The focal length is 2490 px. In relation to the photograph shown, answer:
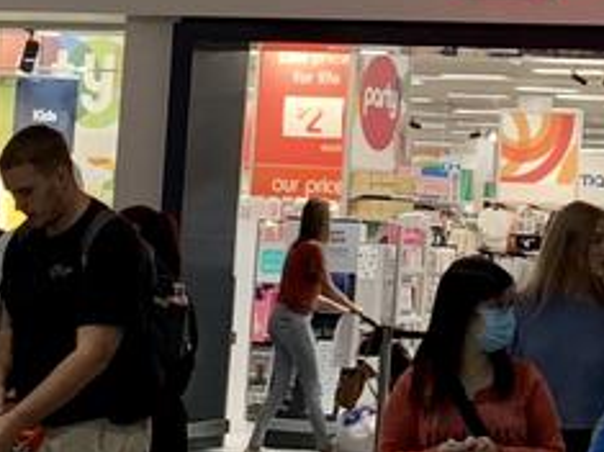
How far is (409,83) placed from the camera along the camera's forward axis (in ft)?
55.5

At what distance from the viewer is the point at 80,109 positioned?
16.2 m

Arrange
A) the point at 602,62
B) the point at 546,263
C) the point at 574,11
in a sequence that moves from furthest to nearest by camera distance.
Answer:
the point at 602,62 → the point at 574,11 → the point at 546,263

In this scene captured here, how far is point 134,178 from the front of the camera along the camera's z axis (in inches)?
560

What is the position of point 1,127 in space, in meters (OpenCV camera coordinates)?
(-2.02, -0.66, 16.67)

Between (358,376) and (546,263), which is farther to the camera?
(358,376)

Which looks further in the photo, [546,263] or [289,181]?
[289,181]

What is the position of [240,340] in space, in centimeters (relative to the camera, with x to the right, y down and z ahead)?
(-39, 72, 1561)

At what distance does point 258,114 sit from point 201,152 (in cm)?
157

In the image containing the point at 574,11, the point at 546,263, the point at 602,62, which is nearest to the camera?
the point at 546,263

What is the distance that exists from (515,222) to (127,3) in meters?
4.36

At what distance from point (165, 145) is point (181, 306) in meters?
6.81

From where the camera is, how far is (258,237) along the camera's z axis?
15.9 metres

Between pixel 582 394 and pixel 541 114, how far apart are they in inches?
446

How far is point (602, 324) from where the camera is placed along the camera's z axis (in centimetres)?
707

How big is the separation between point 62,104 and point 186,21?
2384 millimetres

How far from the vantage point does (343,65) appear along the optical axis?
16.1 meters

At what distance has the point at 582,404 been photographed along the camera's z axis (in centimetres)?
703

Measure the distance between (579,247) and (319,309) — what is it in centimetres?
831

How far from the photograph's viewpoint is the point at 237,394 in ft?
51.8

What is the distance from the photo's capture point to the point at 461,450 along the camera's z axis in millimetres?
5431

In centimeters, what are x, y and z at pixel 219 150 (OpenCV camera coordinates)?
(-48, -44, 1456)
